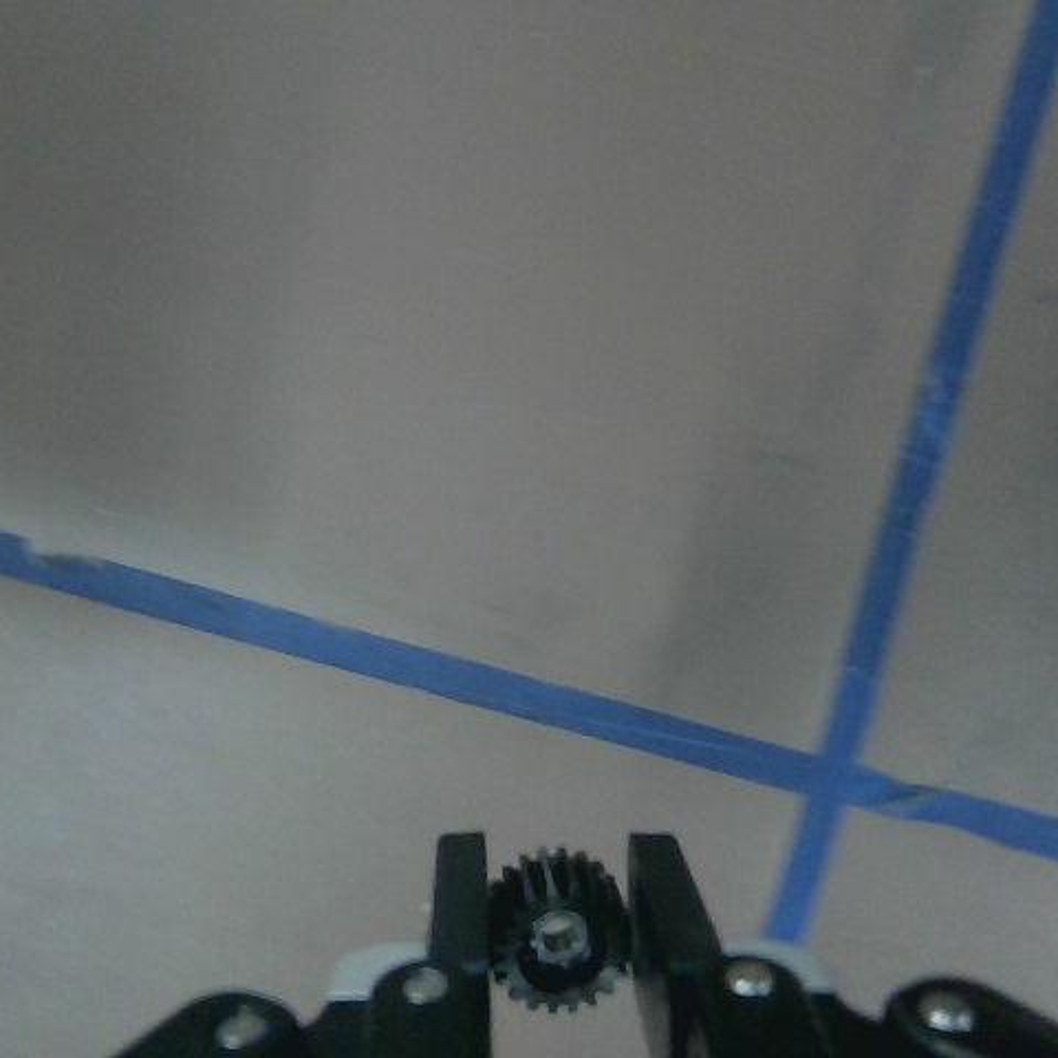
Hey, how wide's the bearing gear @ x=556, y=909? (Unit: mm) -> Roughly 18 mm.
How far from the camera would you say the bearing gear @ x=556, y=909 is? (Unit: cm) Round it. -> It's roughly 14 cm from the lens.
